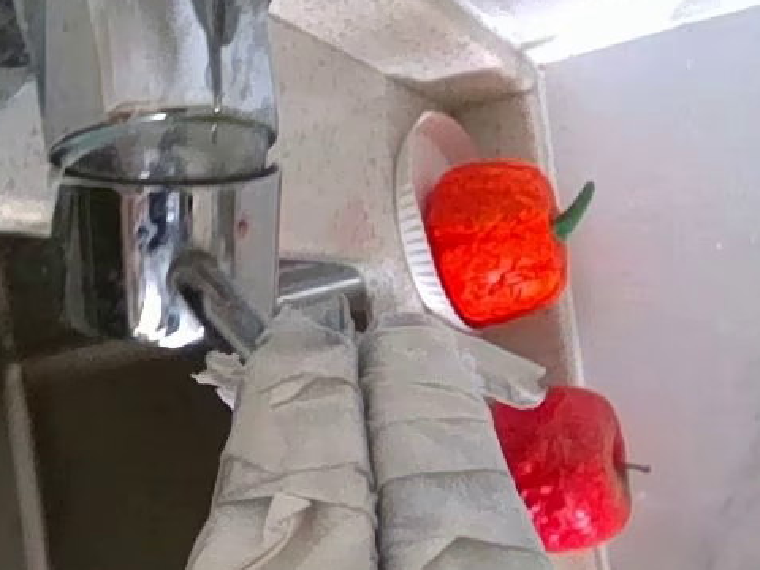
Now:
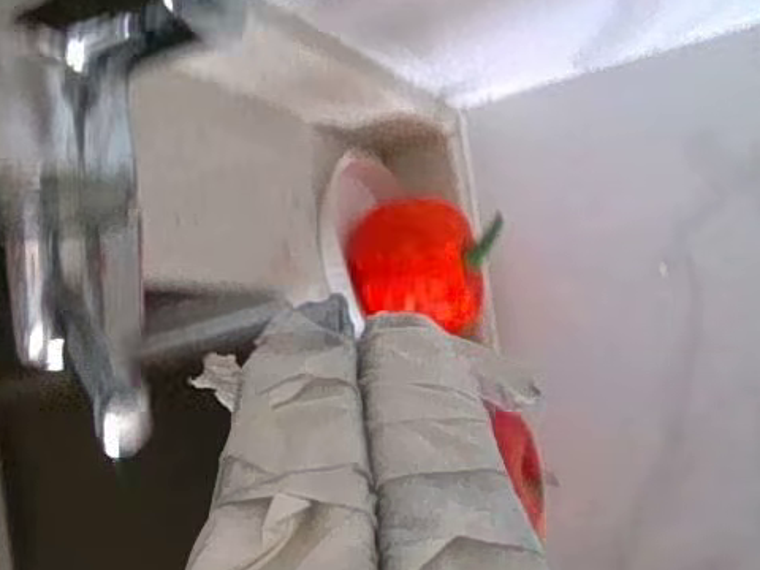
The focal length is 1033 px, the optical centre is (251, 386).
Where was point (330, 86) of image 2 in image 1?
[413, 33]
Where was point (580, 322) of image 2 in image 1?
[668, 298]
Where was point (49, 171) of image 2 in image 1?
[176, 109]
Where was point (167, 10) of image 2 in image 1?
out of view
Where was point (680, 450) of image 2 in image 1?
out of view
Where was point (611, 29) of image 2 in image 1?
out of view
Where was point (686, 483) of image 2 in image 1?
out of view
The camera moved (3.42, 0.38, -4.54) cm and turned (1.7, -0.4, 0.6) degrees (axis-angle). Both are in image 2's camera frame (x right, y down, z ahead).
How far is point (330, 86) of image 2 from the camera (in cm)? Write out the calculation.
Match in image 1: (413, 33)
Lens distortion: small
Corrected for the turn = (413, 33) rotated by (-1.7, 0.4, -0.6) degrees = (415, 65)
Disparity in x = 415 - 330 = 85 px
Pixels from centre = 415 - 251 = 164 px
Depth = (focal length * move right - pixels from centre * move ahead) / disparity = (1033 * 3.42 - 164 * (-4.54)) / 85 = (3532.86 - (-744.56)) / 85 = 4277.42 / 85 = 50.3 cm
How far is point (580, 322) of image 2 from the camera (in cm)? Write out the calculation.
Match in image 1: (668, 298)
Lens distortion: small
Corrected for the turn = (668, 298) rotated by (-1.7, 0.4, -0.6) degrees = (675, 324)
Disparity in x = 675 - 580 = 95 px
Pixels from centre = 675 - 251 = 424 px
Depth = (focal length * move right - pixels from centre * move ahead) / disparity = (1033 * 3.42 - 424 * (-4.54)) / 95 = (3532.86 - (-1924.96)) / 95 = 5457.82 / 95 = 57.5 cm
